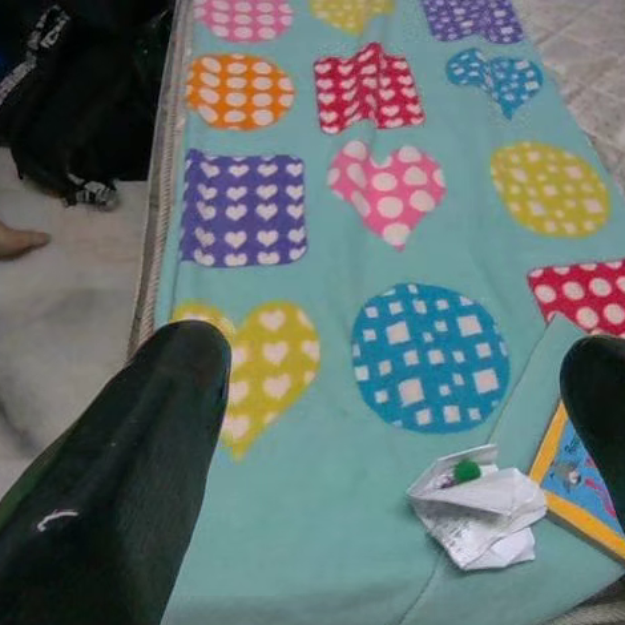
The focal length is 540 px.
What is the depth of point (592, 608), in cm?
38.4
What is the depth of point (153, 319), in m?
0.421
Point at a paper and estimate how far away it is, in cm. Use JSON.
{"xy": [480, 519], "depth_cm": 34.0}
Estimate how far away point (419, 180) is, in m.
0.537
